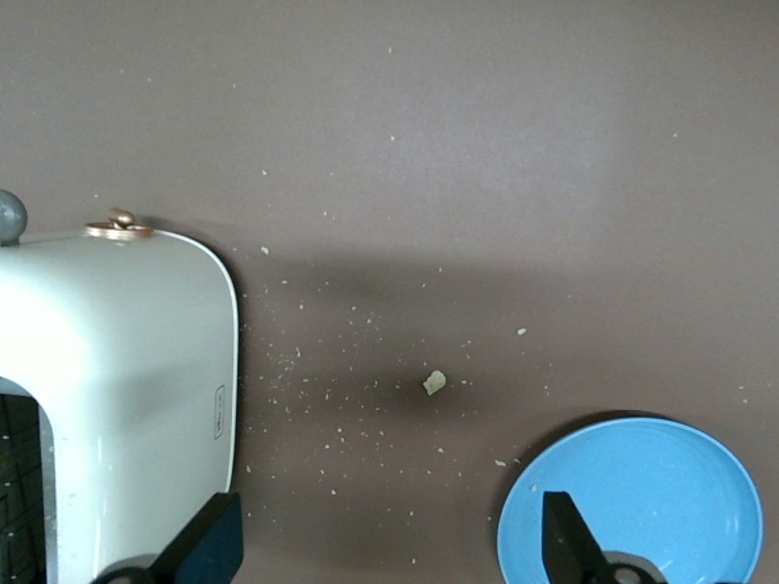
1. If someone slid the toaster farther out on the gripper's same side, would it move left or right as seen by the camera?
left
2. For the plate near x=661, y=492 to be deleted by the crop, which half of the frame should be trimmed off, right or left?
right
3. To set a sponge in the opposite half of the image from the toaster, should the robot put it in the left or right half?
right
